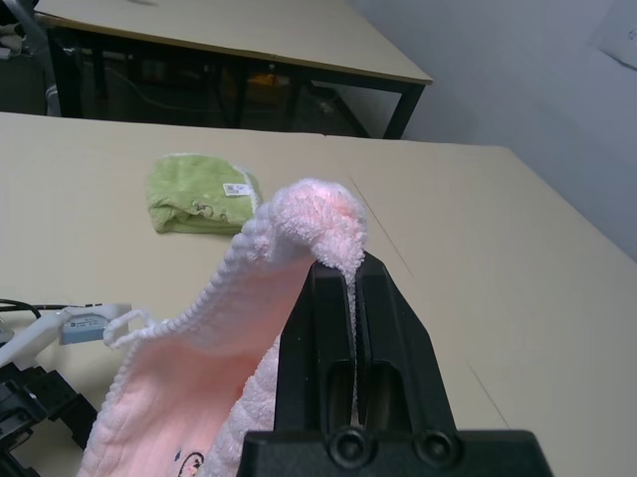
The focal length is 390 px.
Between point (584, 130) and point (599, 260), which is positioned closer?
point (599, 260)

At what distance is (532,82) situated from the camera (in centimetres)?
125.9

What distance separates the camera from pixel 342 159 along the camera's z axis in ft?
2.51

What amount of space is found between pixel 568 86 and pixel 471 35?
0.48 m

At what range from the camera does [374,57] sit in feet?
4.44

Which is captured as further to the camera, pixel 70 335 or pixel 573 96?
pixel 573 96

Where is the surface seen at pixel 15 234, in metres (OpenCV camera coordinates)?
(-0.331, -0.005, 0.430)

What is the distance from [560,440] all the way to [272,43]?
1.13m

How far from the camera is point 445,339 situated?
503 millimetres

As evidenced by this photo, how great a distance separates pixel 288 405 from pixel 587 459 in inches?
20.48

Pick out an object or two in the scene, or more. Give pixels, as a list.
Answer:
- towel (300, 215)

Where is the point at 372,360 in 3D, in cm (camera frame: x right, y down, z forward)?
(1.3, 2.6, 8.3)

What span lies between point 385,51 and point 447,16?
0.36 m

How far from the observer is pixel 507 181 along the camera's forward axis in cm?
92.1

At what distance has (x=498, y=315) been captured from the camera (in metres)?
0.57

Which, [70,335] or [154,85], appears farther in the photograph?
[154,85]

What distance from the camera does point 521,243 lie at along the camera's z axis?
2.405 feet

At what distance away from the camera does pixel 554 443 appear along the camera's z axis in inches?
17.16
